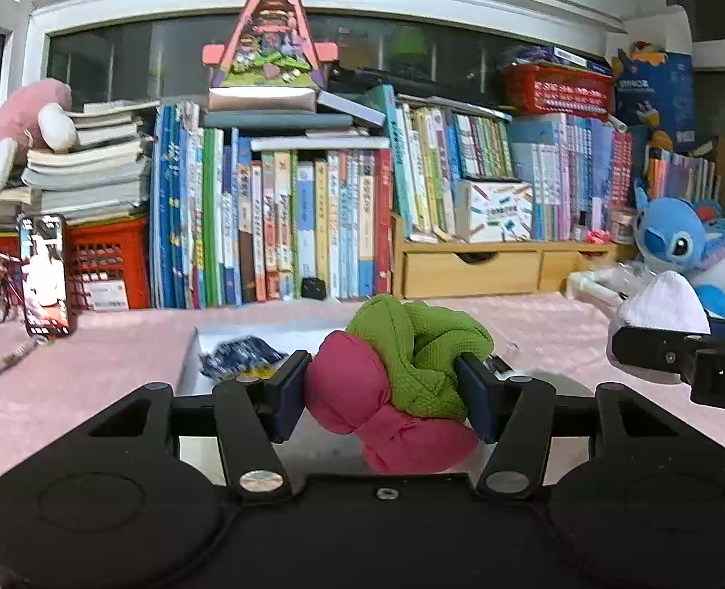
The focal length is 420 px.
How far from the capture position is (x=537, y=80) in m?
0.61

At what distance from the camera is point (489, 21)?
670 mm

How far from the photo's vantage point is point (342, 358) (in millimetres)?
128

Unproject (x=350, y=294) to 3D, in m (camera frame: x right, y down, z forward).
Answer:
(-0.019, -0.001, 0.651)

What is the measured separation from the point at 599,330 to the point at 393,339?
1.620ft

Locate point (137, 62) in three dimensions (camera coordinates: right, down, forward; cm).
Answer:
(-47.0, -46.0, 67.3)

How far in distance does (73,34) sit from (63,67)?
3.13 inches

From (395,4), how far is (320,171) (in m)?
0.37

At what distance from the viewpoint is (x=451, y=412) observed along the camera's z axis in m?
0.13

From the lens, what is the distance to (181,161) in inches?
19.65

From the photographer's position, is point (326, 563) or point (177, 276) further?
point (177, 276)

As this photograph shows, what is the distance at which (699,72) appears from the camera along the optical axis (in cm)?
61.4

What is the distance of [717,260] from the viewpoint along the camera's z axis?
507mm

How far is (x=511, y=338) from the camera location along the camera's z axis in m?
0.50

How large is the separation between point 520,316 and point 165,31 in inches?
32.82

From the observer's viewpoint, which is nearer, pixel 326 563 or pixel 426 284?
pixel 326 563

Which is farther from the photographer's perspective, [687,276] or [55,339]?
[687,276]

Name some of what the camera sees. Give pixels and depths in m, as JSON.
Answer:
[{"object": "pink table cover", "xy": [81, 371], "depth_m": 0.376}]
